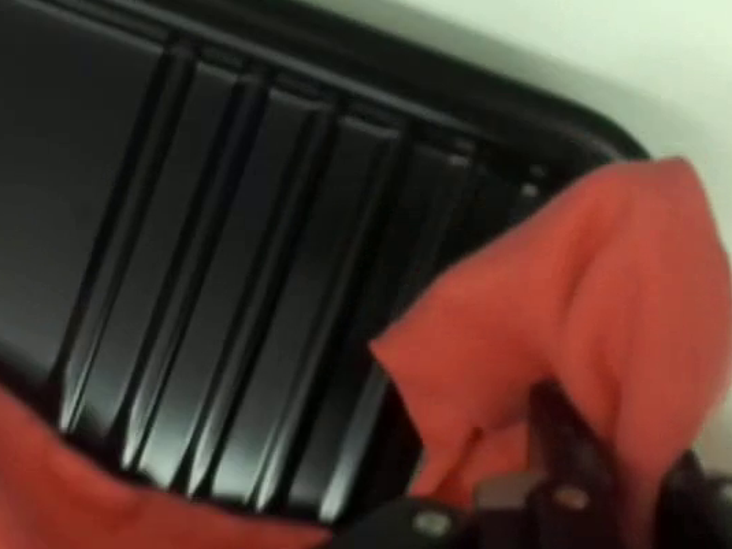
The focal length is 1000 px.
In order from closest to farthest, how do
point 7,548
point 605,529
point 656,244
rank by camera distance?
point 605,529, point 656,244, point 7,548

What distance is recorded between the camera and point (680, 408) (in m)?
0.146

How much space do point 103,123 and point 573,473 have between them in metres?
0.148

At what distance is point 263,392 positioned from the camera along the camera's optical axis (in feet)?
0.775

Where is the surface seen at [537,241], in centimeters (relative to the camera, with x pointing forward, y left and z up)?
(15.9, -2.7, 0.5)

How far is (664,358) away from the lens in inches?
5.85

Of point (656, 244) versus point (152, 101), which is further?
point (152, 101)

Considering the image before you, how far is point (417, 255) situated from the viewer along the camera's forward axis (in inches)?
9.12

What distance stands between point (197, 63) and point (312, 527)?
11.1 cm

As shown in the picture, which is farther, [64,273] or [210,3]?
[64,273]

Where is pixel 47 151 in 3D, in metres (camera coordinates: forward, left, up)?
(0.236, 0.073, 0.028)

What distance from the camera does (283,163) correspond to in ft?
0.765

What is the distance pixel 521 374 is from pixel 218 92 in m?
0.108

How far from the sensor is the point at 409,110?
0.220m

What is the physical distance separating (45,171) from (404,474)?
109 millimetres

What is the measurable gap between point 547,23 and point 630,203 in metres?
0.085

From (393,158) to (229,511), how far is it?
0.301 feet

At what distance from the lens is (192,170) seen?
235mm

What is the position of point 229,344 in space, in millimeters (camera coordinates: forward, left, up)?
(236, 32, -17)

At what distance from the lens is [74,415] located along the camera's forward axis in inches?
9.45

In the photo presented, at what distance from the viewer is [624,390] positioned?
151mm

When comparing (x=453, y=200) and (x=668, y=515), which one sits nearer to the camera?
(x=668, y=515)

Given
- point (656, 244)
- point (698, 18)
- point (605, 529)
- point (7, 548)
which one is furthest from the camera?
point (698, 18)
